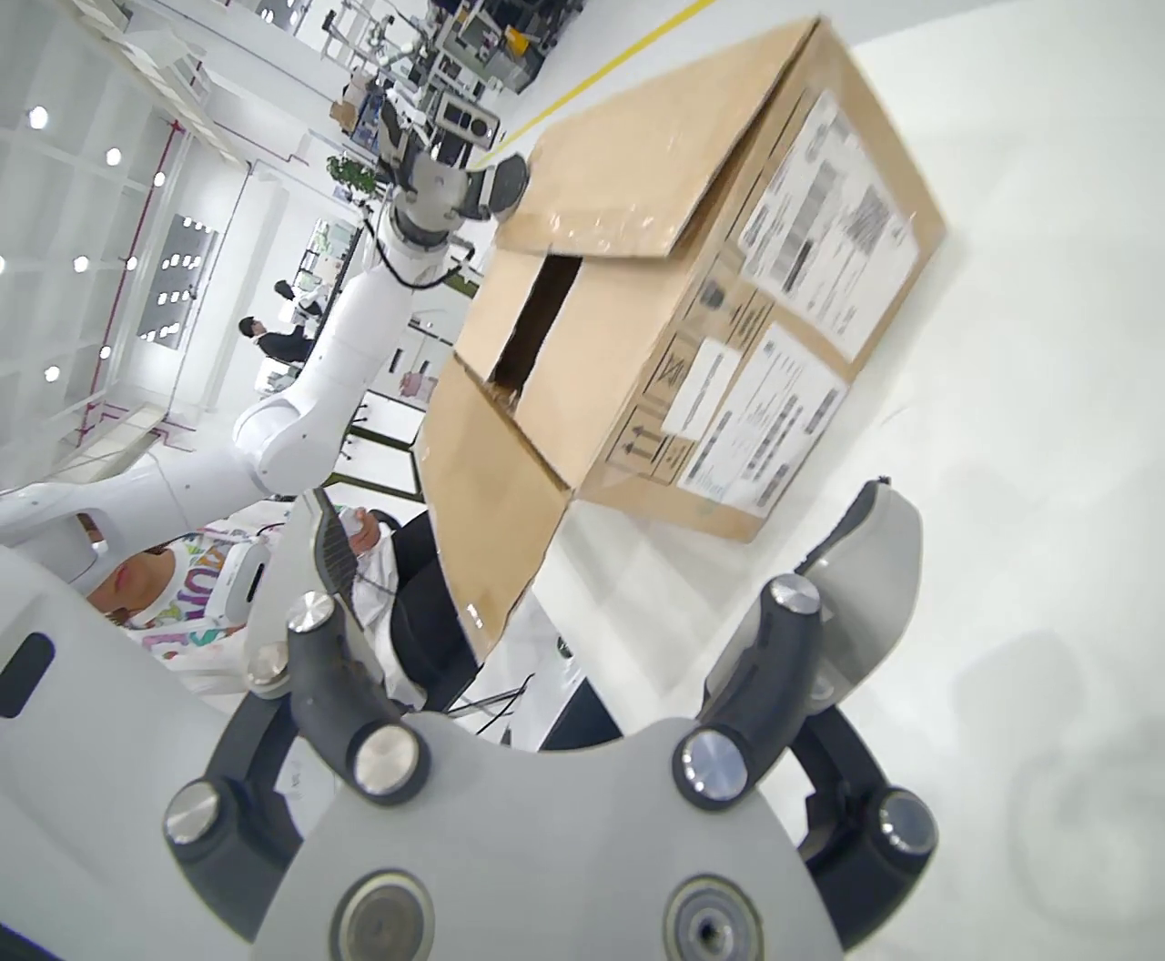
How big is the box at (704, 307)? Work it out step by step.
Physical size ~ 43.9 cm
Edges: (423, 428), (936, 208)
Apparent size = sqrt((936 - 423)**2 + (428 - 208)**2) = 558 px
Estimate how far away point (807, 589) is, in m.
0.076
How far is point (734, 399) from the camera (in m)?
0.241
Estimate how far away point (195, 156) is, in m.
5.311
